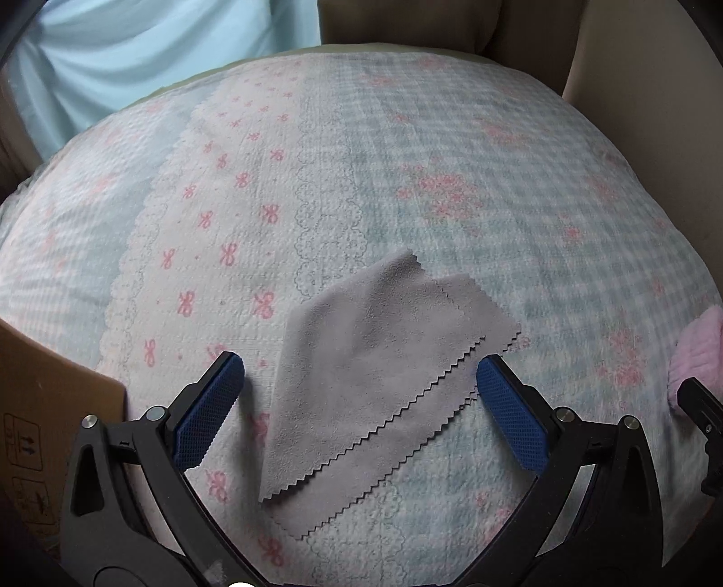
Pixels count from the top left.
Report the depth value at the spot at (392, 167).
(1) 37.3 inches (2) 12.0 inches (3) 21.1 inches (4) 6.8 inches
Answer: 4
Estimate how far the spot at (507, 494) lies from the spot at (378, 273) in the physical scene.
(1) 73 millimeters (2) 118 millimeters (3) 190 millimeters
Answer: 2
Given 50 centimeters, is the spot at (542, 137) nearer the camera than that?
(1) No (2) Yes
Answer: 2
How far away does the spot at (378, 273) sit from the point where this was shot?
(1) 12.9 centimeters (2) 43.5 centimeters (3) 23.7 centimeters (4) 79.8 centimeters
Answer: 1
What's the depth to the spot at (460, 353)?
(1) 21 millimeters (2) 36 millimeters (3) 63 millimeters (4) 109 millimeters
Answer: 4
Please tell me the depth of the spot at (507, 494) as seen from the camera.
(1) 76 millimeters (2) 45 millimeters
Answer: 1
